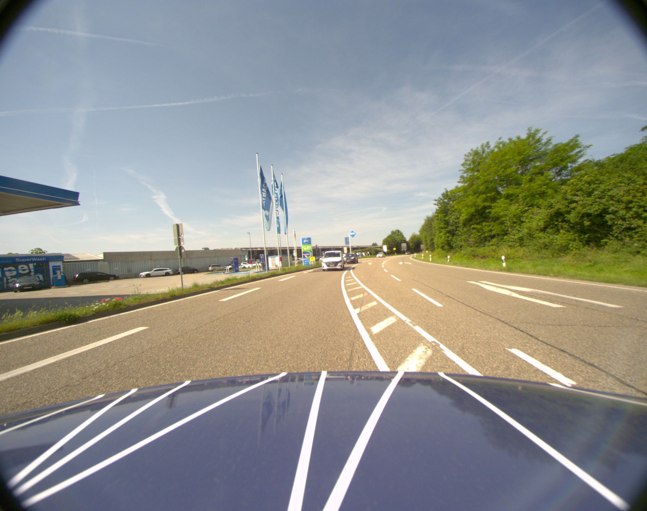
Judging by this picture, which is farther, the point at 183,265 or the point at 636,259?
the point at 183,265

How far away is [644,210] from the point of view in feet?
35.6

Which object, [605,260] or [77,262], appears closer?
[605,260]

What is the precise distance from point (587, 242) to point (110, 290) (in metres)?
34.7

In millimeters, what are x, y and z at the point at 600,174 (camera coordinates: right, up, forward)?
(17557, 5348, 14489)

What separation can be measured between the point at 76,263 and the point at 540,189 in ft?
192

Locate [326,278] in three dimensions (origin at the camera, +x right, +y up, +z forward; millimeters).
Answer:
(102, -1383, 15773)

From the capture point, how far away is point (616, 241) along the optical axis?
40.6 feet

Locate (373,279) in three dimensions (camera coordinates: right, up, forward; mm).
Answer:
(3074, -1334, 14432)

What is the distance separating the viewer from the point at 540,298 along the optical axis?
25.0ft

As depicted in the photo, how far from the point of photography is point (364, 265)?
29.2 m

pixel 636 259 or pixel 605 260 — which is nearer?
pixel 636 259

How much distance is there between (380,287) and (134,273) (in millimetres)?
45026

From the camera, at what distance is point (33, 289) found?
879 inches

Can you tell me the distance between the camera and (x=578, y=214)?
42.6 feet

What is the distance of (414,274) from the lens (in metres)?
16.2

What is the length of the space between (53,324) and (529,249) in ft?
83.4

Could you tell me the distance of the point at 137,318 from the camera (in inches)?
261

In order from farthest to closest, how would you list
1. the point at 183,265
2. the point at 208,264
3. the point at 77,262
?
the point at 208,264 > the point at 183,265 > the point at 77,262

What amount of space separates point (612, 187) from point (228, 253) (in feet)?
183

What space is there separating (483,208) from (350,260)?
1725 cm

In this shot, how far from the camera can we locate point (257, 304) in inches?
312

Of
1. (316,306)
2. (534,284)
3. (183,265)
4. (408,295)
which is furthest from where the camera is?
(183,265)
